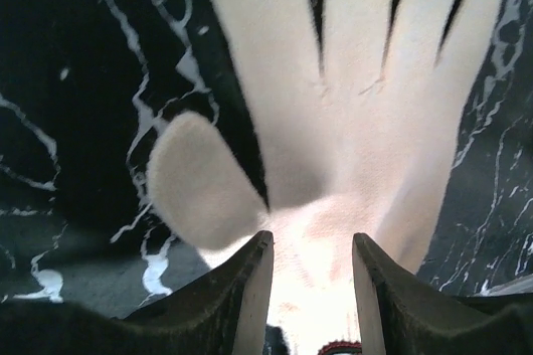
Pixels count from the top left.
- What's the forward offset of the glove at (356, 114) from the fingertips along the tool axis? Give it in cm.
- About 4.0 cm
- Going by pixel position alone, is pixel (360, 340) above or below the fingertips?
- Below
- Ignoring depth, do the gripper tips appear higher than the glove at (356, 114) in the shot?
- No
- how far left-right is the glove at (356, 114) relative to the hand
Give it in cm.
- Right 1.7 cm
